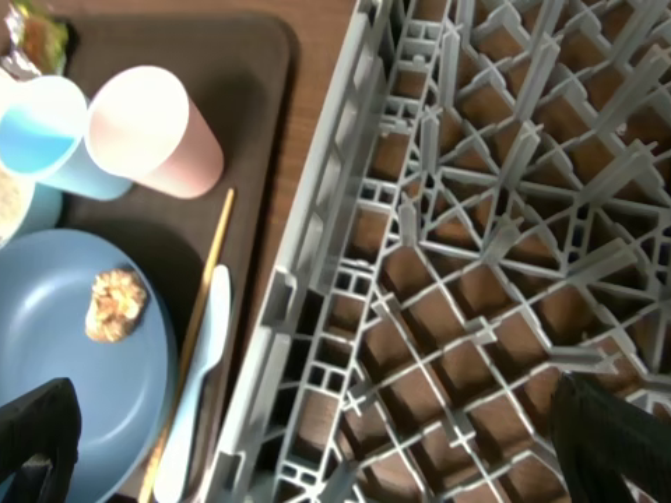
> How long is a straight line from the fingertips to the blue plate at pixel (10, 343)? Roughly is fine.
Around 37 centimeters.
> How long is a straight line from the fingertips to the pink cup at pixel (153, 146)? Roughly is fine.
Around 31 centimeters.
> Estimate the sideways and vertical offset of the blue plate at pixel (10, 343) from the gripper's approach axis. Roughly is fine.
25 centimeters to the left; 15 centimeters down.
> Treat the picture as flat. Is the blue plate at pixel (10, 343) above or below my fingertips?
Above.
